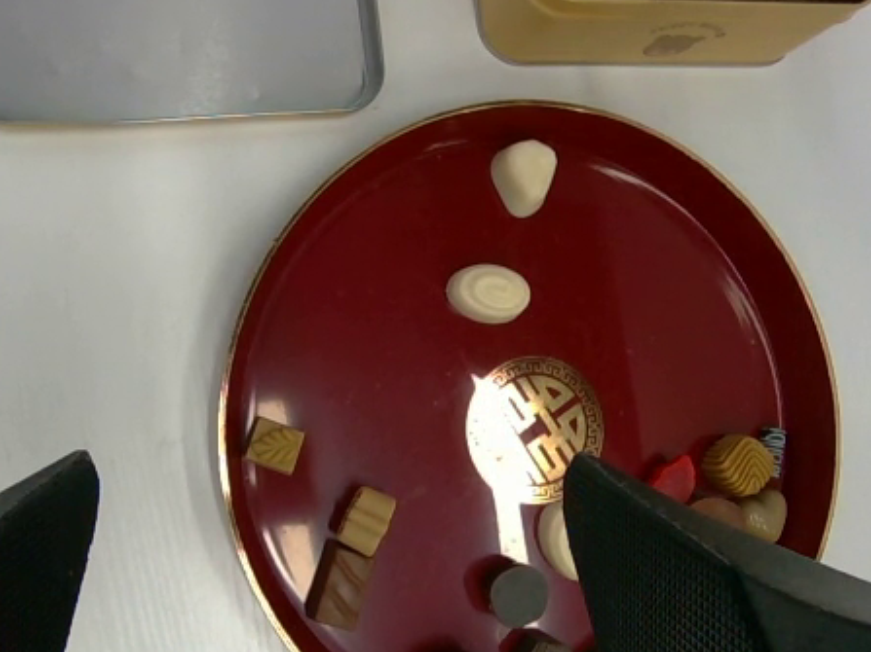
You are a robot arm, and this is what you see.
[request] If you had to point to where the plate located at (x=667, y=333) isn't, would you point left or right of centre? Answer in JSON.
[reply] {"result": "left"}
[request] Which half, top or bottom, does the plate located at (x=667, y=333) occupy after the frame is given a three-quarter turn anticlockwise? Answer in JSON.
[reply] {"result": "bottom"}
